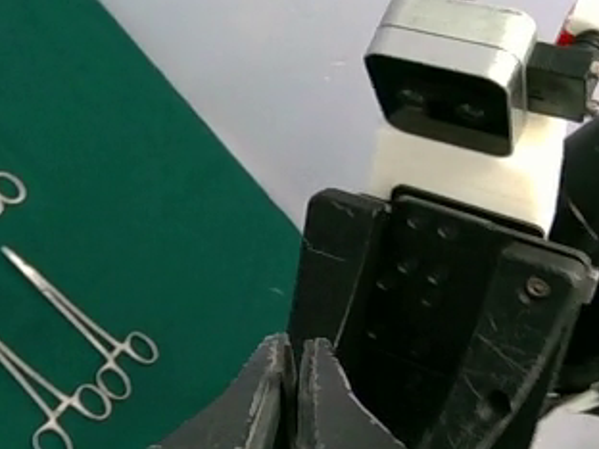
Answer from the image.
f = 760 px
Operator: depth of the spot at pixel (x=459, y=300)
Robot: roughly 216 mm
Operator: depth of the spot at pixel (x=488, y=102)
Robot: roughly 198 mm
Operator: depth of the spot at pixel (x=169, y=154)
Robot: roughly 760 mm
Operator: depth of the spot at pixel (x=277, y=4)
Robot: roughly 796 mm
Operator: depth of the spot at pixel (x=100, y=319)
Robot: roughly 581 mm
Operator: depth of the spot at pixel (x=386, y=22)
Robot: roughly 204 mm
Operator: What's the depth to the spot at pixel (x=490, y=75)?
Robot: roughly 189 mm
